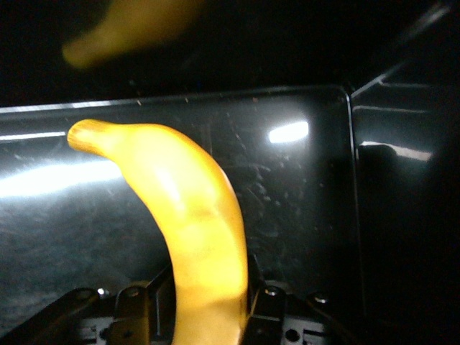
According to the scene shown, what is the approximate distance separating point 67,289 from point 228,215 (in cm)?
10.6

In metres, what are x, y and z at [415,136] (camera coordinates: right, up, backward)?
(0.080, 0.017, -0.121)

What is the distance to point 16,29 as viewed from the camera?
0.091 metres

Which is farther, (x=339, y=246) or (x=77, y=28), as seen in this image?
(x=339, y=246)

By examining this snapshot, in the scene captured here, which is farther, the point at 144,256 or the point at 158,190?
the point at 144,256

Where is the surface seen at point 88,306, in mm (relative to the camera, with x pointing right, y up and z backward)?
(-55, -50, -105)

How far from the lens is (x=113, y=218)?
15.4 cm

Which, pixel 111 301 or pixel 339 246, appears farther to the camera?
pixel 339 246

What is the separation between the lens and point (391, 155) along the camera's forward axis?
0.134 m

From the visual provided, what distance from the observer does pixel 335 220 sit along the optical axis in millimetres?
159

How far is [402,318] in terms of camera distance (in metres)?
0.138

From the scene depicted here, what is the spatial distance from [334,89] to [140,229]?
13.5 centimetres

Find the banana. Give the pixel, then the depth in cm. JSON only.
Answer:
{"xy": [194, 237], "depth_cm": 11.6}

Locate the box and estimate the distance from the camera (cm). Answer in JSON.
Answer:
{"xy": [301, 208], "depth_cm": 15.8}

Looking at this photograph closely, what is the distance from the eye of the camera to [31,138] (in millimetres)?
152

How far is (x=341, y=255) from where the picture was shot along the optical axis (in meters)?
0.159

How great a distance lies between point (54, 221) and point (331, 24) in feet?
0.543

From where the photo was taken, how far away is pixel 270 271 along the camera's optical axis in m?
0.157
